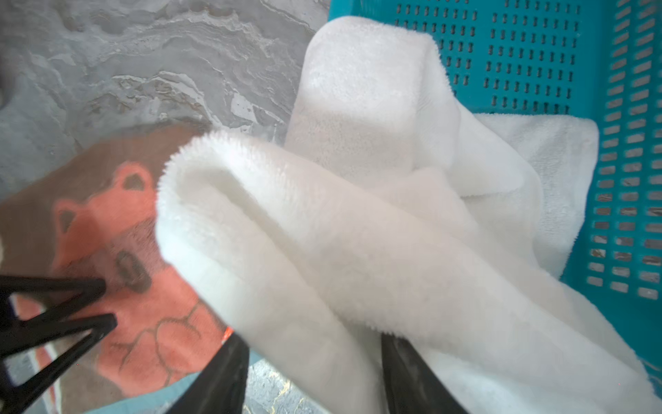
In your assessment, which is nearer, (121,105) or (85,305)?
(85,305)

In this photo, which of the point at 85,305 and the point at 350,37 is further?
the point at 85,305

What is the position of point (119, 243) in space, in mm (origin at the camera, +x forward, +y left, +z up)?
(237, 202, -39)

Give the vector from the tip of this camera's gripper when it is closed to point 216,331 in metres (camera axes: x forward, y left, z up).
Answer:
(0.132, 0.097, -0.067)

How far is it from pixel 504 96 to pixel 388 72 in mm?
167

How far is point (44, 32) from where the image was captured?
0.268 m

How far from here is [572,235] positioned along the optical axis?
7.25 inches

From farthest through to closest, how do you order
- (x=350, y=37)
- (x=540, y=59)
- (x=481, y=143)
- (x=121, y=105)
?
(x=121, y=105) > (x=540, y=59) > (x=481, y=143) > (x=350, y=37)

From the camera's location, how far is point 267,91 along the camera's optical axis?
238 mm

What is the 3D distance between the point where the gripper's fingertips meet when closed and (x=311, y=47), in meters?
0.133

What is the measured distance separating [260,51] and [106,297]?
285mm

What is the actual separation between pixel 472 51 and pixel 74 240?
43.4 cm

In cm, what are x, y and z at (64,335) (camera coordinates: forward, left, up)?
(17.3, 18.9, -9.3)

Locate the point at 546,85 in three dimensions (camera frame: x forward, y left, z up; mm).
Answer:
(212, -211, 101)

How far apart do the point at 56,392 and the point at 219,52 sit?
372 mm

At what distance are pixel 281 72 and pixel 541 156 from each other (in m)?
0.242

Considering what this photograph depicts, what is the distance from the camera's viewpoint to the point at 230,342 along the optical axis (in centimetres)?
7.4

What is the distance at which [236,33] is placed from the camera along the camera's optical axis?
24.6cm

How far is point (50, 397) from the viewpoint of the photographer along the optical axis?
0.237 metres

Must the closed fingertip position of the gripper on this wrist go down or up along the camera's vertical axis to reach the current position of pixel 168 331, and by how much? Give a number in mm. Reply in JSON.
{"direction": "down", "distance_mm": 69}

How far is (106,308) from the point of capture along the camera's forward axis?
234 millimetres

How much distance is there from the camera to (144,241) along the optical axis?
0.235 metres

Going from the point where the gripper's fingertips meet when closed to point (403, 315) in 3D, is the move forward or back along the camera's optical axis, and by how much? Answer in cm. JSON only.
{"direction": "back", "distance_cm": 1.7}

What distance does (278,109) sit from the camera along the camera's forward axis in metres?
0.236

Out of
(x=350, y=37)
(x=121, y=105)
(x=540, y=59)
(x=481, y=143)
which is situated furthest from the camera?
(x=121, y=105)

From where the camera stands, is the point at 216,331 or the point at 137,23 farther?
the point at 137,23

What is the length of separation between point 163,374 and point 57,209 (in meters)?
0.198
